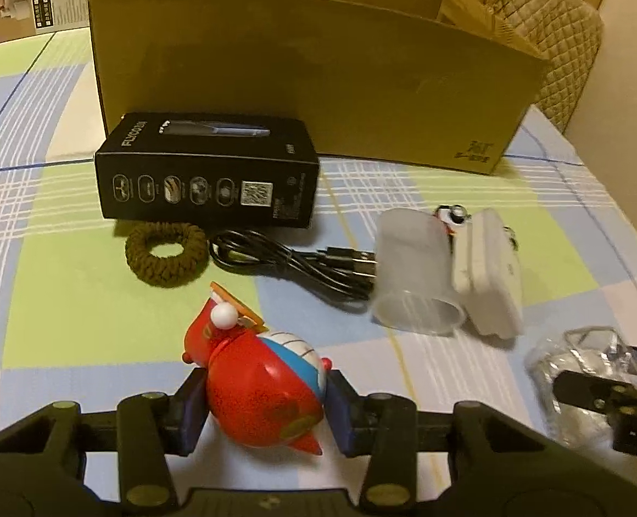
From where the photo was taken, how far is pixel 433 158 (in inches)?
13.30

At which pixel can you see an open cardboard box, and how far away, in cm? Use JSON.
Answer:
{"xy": [308, 74], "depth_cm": 25.6}

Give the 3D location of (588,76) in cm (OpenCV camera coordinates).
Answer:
(70.7, -46.9, 80.7)

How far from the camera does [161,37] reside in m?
0.215

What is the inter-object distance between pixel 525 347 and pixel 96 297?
270 millimetres

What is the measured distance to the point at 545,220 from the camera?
0.344 metres

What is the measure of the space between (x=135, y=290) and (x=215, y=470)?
0.357 ft

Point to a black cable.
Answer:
[296,263]

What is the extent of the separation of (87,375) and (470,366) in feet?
0.704

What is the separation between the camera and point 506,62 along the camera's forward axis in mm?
260

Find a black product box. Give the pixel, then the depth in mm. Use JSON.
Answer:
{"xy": [208, 184], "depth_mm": 219}

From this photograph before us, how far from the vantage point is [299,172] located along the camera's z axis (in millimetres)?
225

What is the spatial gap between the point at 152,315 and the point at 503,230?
216 millimetres

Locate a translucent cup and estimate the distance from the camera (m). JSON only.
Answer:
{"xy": [415, 271], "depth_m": 0.226}

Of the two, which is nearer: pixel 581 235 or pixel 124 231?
pixel 124 231

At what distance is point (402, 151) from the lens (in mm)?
327

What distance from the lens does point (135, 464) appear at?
6.4 centimetres

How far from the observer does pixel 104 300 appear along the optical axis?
20.5 cm

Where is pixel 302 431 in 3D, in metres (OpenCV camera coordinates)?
(-0.004, 0.057, 0.127)

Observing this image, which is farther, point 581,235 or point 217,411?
point 581,235

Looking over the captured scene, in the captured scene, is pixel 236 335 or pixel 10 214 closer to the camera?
pixel 236 335

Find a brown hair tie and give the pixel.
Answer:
[165, 255]
